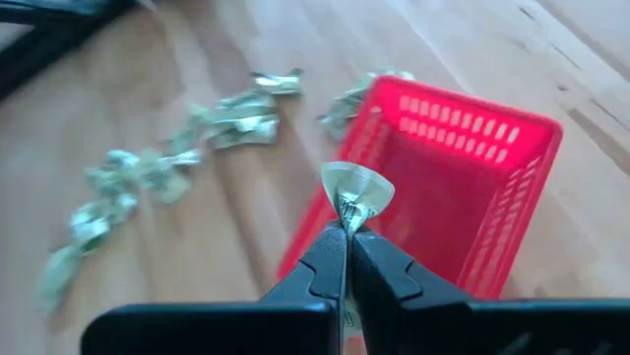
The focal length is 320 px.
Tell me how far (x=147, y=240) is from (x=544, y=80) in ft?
1.20

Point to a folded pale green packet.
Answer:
[355, 189]

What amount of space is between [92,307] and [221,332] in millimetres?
352

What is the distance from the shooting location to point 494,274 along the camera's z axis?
0.549 feet

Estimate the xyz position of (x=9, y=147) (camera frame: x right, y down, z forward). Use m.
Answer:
(-0.416, -0.042, 0.422)

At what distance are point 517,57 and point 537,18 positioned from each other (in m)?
0.04

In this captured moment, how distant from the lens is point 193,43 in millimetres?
369

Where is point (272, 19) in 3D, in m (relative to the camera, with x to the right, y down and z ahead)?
(-0.053, -0.171, 0.342)

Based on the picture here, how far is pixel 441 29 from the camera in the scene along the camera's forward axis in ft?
0.90

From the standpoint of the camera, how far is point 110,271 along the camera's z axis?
30.6cm

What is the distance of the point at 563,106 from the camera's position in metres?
0.23

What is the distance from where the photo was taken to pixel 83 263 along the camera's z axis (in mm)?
319

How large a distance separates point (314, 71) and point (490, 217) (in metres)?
0.20

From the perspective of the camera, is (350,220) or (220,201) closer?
(350,220)

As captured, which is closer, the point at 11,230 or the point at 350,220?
the point at 350,220

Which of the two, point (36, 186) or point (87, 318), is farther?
point (36, 186)

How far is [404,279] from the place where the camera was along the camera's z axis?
66 mm

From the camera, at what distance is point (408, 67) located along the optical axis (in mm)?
273
